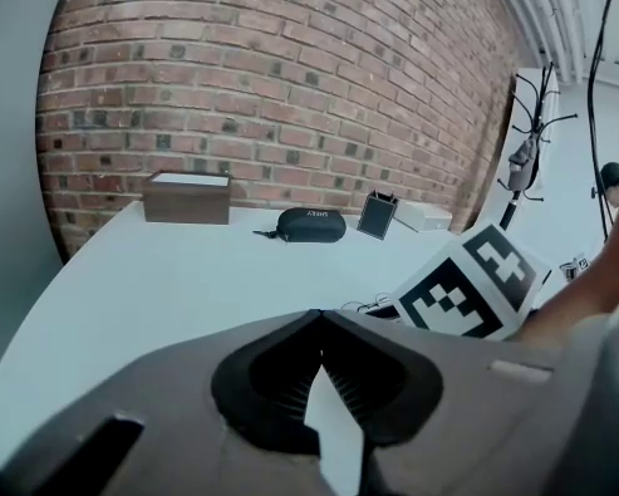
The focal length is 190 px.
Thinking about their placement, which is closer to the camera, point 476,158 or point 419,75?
point 419,75

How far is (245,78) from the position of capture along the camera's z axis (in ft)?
1.158

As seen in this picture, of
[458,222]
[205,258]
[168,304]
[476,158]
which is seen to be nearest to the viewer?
[168,304]

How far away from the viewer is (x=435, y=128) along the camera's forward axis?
24.18 inches

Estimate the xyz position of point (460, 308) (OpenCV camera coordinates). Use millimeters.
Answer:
(87, 38, 92)

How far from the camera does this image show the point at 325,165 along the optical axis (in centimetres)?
56.6

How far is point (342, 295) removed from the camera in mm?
320

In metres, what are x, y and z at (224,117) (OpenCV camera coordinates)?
(-0.228, -0.329, 0.396)

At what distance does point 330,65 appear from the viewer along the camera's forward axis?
38.6 cm

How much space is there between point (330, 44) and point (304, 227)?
530 mm

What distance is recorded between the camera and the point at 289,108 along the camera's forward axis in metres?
0.432

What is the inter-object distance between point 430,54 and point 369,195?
2.140 ft

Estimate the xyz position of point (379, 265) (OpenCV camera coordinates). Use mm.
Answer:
(161, 43, 423)

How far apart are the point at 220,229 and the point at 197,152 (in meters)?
0.225

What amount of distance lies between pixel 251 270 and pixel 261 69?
49.1 cm

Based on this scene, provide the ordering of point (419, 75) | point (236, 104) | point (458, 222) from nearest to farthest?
point (236, 104), point (419, 75), point (458, 222)

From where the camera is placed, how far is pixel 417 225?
66.0cm

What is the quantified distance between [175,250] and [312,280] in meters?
0.262

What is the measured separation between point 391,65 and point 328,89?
0.865 ft

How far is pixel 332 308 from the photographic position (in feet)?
0.963

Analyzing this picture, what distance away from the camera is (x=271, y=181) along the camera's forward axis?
0.539 m

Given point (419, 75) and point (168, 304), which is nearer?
point (168, 304)

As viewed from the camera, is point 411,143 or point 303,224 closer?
point 303,224
